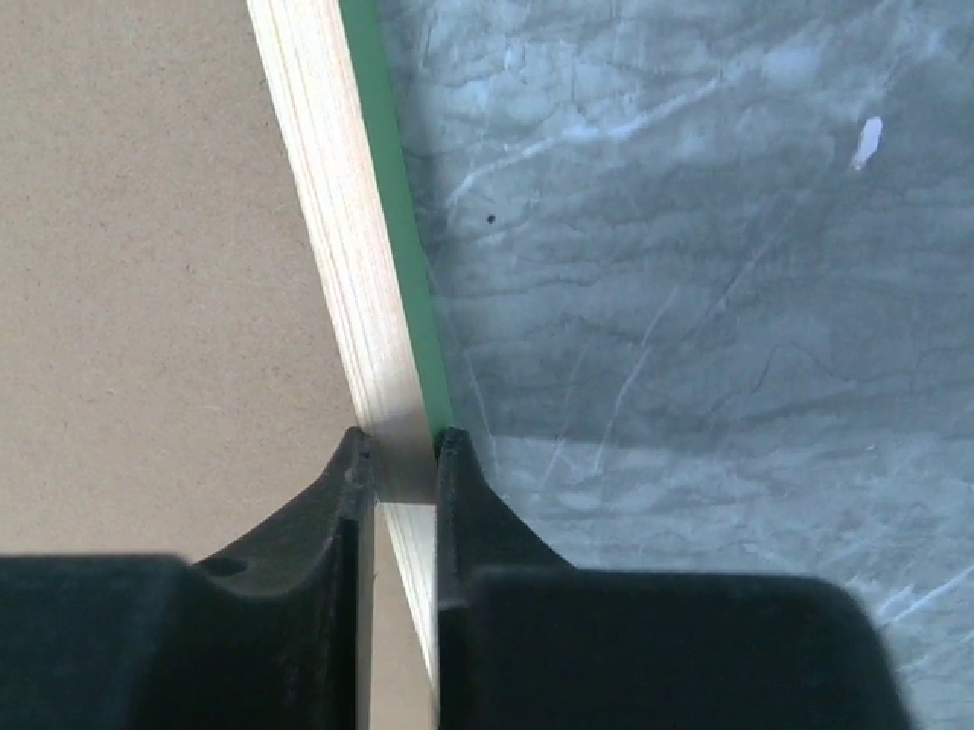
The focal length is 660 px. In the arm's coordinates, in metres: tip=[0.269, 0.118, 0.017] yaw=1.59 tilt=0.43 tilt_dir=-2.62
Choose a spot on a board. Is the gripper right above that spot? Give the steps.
Board: pixel (9, 228)
Spot straight below the gripper: (425, 416)
Offset right in the picture ≈ -0.100 m
Offset up in the picture ≈ 0.042 m
Picture right, in the arm's axes = (cos(yaw), sin(yaw)) = (cos(1.59), sin(1.59)) = (-0.019, 1.000)
Picture up, in the arm's axes = (-sin(yaw), cos(yaw)) = (-1.000, -0.019)
Move = offset right × picture right + offset up × picture up = -0.100 × (-0.019, 1.000) + 0.042 × (-1.000, -0.019) = (-0.040, -0.101) m
Target = tip + move = (0.269, 0.118) + (-0.040, -0.101) = (0.229, 0.017) m
Distance to move = √((-0.040)² + (-0.101)²) = 0.109 m
Lined up (within 0.02 m)? 0.109 ≥ 0.02, so no
